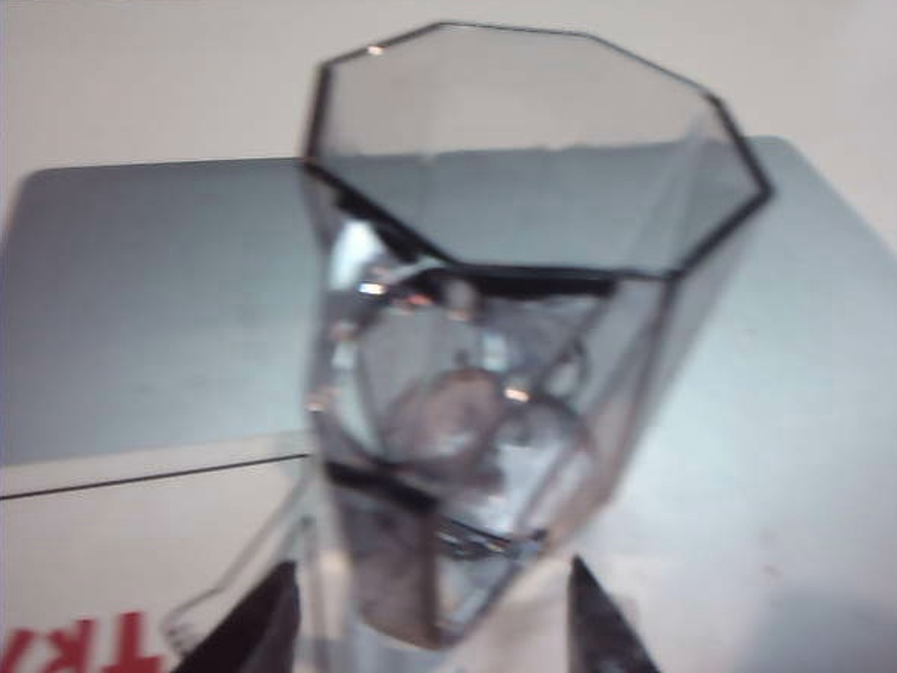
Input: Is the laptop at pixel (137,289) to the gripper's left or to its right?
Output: From what I can see, left.
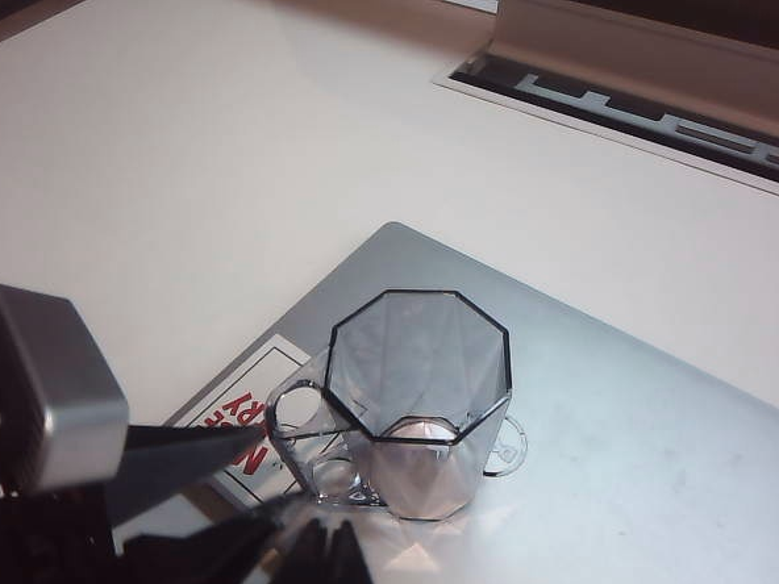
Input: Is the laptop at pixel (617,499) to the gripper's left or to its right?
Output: From what I can see, right.
